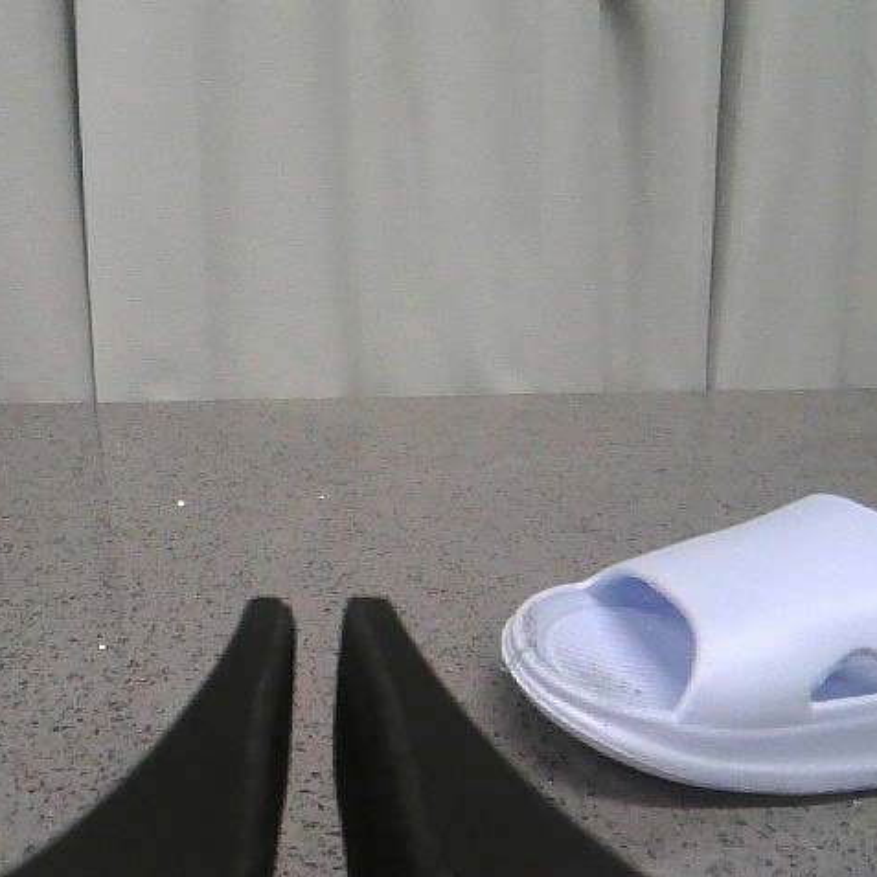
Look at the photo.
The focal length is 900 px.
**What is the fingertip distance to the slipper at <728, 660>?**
17.7 centimetres

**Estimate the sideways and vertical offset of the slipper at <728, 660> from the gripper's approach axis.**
11.3 centimetres to the right / 8.1 centimetres down

